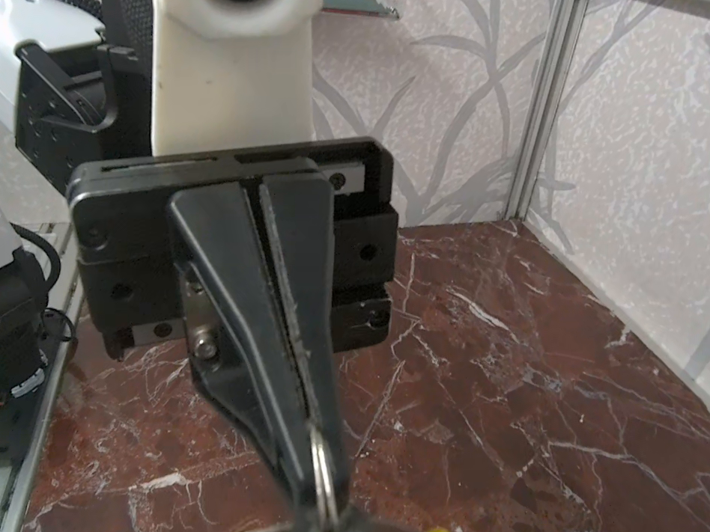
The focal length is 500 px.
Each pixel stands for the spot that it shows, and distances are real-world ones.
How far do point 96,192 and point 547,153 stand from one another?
34.41 inches

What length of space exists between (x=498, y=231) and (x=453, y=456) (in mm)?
459

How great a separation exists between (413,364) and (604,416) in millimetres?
211

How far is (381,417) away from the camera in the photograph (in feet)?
1.78

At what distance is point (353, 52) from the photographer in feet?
2.48

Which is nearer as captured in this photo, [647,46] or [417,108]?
[647,46]

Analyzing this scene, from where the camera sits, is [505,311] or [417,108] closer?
[505,311]

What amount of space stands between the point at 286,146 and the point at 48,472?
440 millimetres

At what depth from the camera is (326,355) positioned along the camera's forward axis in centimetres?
11.1

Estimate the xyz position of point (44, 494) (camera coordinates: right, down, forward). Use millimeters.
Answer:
(-272, 186, 435)

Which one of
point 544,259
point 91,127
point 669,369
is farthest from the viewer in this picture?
point 544,259

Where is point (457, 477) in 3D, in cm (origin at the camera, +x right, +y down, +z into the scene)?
(9.5, 18.6, 49.7)

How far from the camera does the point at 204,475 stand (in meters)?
0.47

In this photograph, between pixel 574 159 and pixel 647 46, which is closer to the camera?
pixel 647 46

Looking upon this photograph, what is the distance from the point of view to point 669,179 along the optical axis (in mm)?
675

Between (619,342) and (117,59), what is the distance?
0.67 metres

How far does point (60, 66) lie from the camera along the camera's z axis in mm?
245

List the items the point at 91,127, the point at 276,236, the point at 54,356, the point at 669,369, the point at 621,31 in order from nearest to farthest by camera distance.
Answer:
the point at 276,236
the point at 91,127
the point at 54,356
the point at 669,369
the point at 621,31

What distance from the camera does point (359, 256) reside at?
0.18 meters

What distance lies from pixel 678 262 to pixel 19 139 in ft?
2.38

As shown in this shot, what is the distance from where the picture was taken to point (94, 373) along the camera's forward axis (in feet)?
1.78

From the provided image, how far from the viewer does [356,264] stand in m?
0.18

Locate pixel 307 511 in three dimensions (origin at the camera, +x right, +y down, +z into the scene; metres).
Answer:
(-0.009, 0.040, 0.090)
